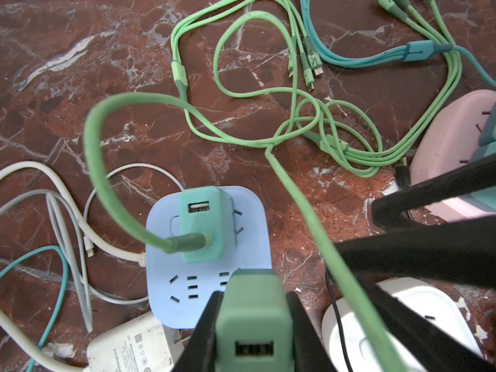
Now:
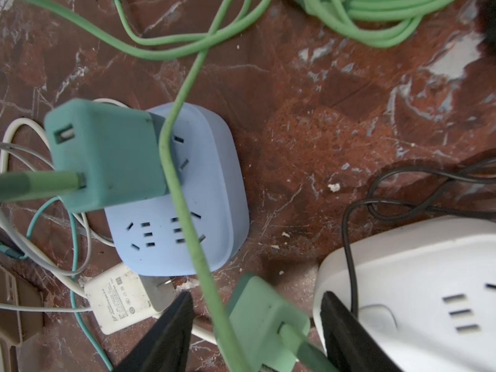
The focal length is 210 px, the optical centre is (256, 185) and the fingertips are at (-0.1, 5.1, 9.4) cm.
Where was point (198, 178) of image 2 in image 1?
[250, 242]
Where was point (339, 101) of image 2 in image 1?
[336, 201]
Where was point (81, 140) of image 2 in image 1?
[216, 213]
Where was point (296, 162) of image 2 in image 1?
[308, 235]
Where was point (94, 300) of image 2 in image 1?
[98, 364]
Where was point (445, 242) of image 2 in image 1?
[404, 291]
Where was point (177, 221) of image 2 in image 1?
[226, 275]
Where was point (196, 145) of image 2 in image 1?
[251, 218]
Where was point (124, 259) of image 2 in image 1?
[155, 313]
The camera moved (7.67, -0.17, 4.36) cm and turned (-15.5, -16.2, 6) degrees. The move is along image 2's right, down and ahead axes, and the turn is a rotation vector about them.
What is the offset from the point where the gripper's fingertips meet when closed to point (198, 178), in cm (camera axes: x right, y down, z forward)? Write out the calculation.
In image 1: (250, 242)
Lens distortion: small
Without the rotation = (250, 242) rotated by (15.5, 16.2, -6) degrees = (313, 182)
Disparity in x = 313 - 198 = 115 px
Pixels from centre = 313 - 256 = 57 px
Depth = (focal length * move right - pixels from centre * move ahead) / disparity = (210 * 7.67 - 57 * 4.36) / 115 = (1610.7 - 248.52) / 115 = 1362.18 / 115 = 11.8 cm
Right of the camera = (x - centre x) * depth / focal length = (198 - 256) * 11.8 / 210 = -3.3 cm
Down from the camera = (y - centre y) * depth / focal length = (178 - 185) * 11.8 / 210 = -0.4 cm
From the fingertips = (right, down, depth) - fingertips = (-3.3, -0.4, 11.8) - (-0.1, 5.1, 9.4) = (-3.2, -5.5, 2.4) cm
Would closing now pinch that exact spot? no
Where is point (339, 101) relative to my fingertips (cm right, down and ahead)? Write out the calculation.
In image 1: (336, 201)
Lens distortion: small
Without the rotation = (336, 201) rotated by (15.5, 16.2, -6) degrees = (416, 127)
Disparity in x = 416 - 339 = 77 px
Pixels from centre = 416 - 256 = 160 px
Depth = (focal length * move right - pixels from centre * move ahead) / disparity = (210 * 7.67 - 160 * 4.36) / 77 = (1610.7 - 697.6) / 77 = 913.1 / 77 = 11.9 cm
Right of the camera: about 4.7 cm
Down from the camera: about -4.4 cm
From the fingertips = (right, down, depth) - fingertips = (4.7, -4.4, 11.9) - (-0.1, 5.1, 9.4) = (4.8, -9.5, 2.5) cm
Would closing now pinch that exact spot? no
